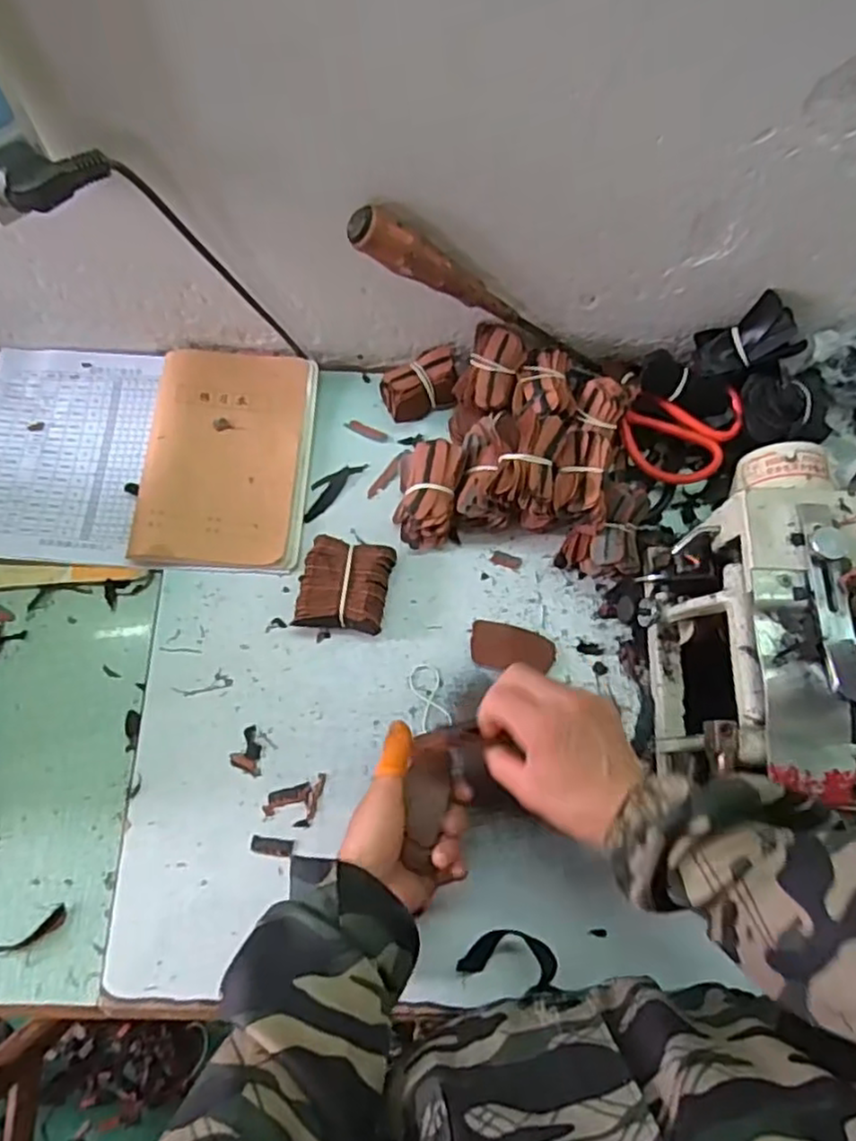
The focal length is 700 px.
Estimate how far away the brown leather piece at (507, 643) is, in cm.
59.3
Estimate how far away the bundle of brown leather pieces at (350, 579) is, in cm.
58.9
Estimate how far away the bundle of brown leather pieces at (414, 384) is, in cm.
65.0
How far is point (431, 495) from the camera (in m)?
0.585
